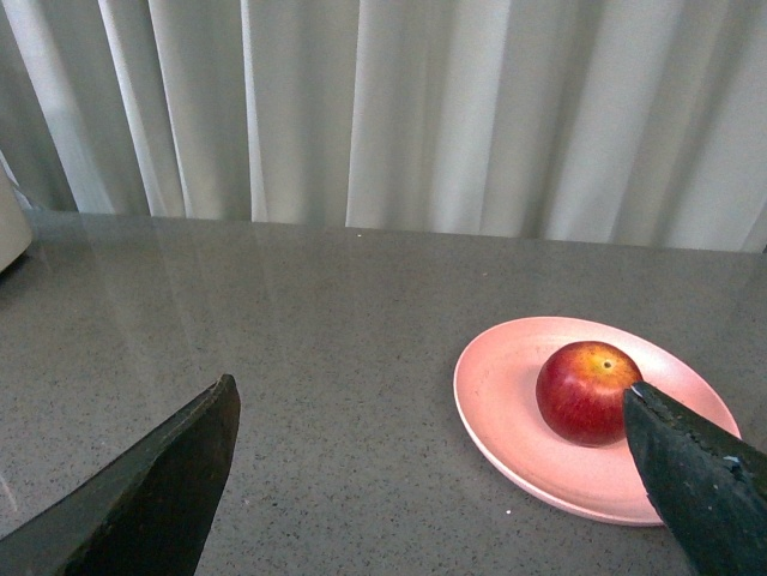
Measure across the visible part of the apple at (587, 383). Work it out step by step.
Actual span ≈ 8.0 cm
Endpoints: (569, 440), (601, 342)
Span in the image = sqrt((601 - 569)^2 + (440 - 342)^2) = 103 px
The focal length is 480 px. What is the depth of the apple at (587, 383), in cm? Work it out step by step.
Depth = focal length * actual span / span in the image = 480 * 8.0 / 103 = 37.3 cm
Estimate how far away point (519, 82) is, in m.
0.605
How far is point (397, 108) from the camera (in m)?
0.643
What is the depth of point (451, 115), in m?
0.648
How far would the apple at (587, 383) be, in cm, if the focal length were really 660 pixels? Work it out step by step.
Depth = focal length * actual span / span in the image = 660 * 8.0 / 103 = 51.3 cm
